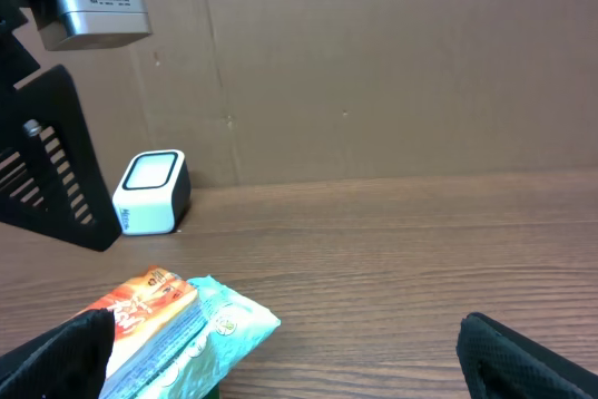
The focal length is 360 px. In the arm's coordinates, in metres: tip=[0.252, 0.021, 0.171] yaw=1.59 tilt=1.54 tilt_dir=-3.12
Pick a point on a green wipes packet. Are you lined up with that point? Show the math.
Green wipes packet: pixel (242, 322)
Spot straight below the gripper: below the picture
Error right in the picture: about -0.034 m
Error up in the picture: about 0.080 m
Picture right, in the arm's axes = (cos(yaw), sin(yaw)) = (cos(1.59), sin(1.59)) = (-0.019, 1.000)
Picture up, in the arm's axes = (-sin(yaw), cos(yaw)) = (-1.000, -0.019)
Move = error right * picture right + error up * picture up = -0.034 * (-0.019, 1.000) + 0.080 * (-1.000, -0.019) = (-0.079, -0.036) m
New position = tip + move = (0.252, 0.021) + (-0.079, -0.036) = (0.173, -0.015) m
Length of the move = sqrt((-0.079)^2 + (-0.036)^2) = 0.087 m
Lined up (within 0.02 m)? 0.087 >= 0.02, so no
